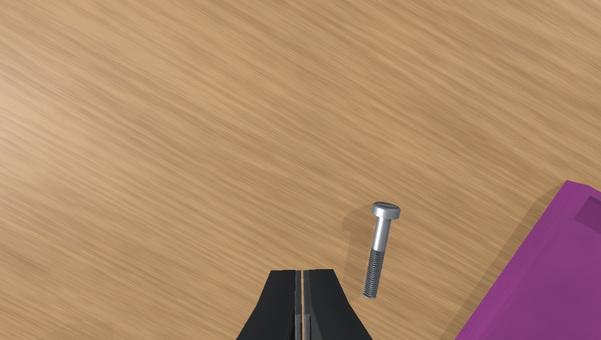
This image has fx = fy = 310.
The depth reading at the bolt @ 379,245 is 7 inches.
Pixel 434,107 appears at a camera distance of 7 inches.
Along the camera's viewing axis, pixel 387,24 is 6 inches out.
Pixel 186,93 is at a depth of 7 inches.
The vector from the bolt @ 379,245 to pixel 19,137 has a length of 9 inches.
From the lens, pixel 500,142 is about 7 inches away.
